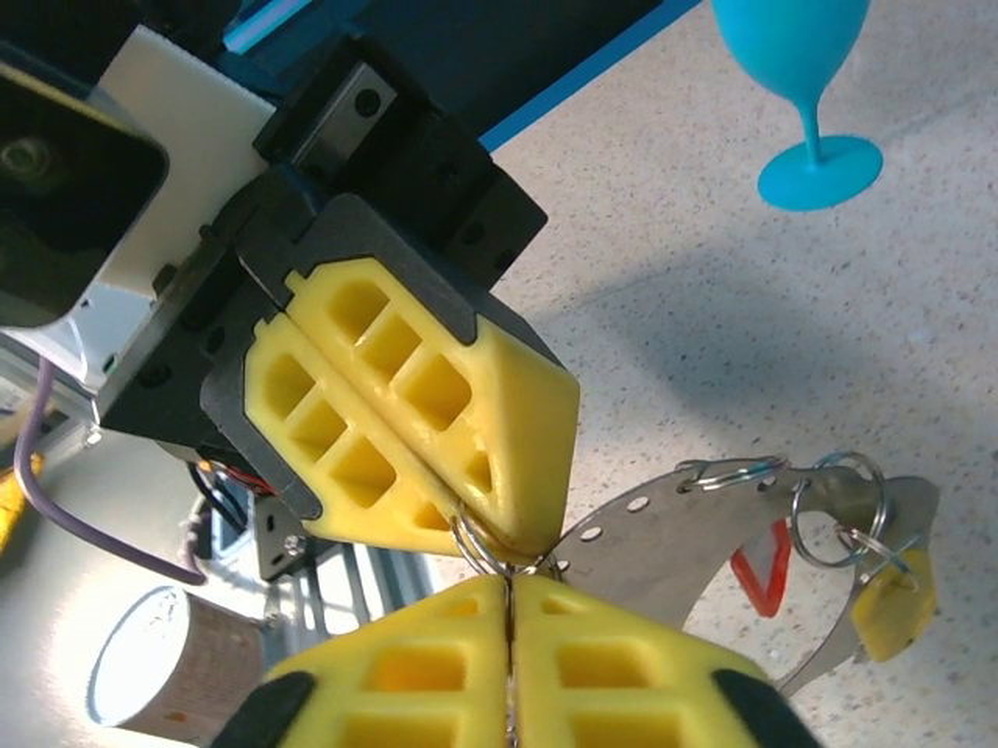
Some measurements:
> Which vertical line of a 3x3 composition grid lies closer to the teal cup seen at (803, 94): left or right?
right
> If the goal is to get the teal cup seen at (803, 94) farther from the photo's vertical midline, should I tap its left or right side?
left
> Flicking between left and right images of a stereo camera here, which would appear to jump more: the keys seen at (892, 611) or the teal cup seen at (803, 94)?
the keys
